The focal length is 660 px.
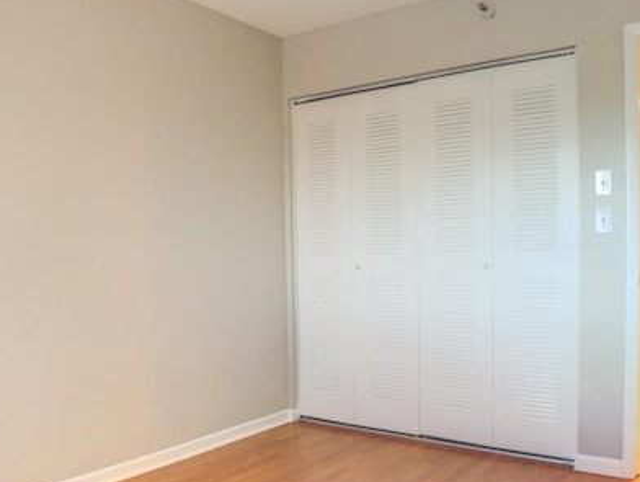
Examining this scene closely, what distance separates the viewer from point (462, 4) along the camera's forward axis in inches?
137

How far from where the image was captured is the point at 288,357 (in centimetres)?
419

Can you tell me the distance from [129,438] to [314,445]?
98cm

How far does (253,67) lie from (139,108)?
899 millimetres

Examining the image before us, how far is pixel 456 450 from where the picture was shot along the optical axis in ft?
11.3

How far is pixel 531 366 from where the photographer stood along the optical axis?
10.6ft

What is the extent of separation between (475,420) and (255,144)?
2048 mm

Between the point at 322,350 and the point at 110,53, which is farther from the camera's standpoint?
the point at 322,350

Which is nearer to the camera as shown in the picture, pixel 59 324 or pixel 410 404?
pixel 59 324

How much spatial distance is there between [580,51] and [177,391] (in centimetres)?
263

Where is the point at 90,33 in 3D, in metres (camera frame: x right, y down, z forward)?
(-1.03, -0.93, 3.22)

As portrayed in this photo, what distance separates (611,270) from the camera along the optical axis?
2941 millimetres

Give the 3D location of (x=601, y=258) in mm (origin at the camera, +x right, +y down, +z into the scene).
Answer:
(1318, 81, 2971)

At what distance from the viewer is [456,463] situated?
3.22 meters

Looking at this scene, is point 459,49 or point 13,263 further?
point 459,49

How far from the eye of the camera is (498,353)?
334 centimetres

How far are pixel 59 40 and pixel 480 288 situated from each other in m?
2.29

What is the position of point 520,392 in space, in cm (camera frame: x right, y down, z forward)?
(103, 78, 326)

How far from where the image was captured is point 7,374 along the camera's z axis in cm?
284

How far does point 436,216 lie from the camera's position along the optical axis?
11.8 feet

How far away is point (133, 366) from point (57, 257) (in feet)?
2.14
